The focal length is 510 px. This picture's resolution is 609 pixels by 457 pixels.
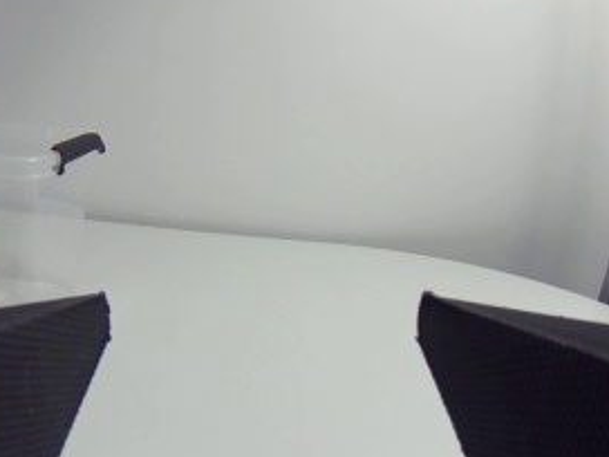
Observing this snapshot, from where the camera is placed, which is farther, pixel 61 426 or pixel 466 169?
pixel 466 169

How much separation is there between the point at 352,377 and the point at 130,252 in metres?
0.369

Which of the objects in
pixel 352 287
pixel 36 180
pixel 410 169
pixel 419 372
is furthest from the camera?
pixel 410 169

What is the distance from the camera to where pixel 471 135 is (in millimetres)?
808

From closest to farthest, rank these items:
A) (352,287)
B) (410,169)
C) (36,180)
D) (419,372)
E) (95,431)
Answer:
(95,431), (36,180), (419,372), (352,287), (410,169)

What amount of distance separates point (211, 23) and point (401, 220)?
44.2 cm

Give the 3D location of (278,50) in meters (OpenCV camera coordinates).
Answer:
(-0.038, -0.272, 0.745)

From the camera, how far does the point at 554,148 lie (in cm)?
82.6

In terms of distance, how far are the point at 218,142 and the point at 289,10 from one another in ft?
0.771

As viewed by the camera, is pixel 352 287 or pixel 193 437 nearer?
pixel 193 437

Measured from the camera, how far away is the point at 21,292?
39.1 centimetres

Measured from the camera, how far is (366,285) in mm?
655

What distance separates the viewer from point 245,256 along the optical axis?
0.711 m

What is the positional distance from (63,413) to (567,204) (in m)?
0.946

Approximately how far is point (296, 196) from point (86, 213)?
0.352 metres

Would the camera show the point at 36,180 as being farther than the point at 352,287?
No

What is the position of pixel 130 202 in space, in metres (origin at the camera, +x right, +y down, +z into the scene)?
(-0.281, -0.039, 0.794)

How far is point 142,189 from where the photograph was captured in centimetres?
79.0

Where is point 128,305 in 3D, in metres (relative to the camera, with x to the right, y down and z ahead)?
(-0.188, 0.086, 0.523)

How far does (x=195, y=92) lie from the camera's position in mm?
755

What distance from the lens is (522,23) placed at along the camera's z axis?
75.7 centimetres

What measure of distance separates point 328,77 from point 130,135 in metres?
0.324

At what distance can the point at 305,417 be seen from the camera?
38.3cm
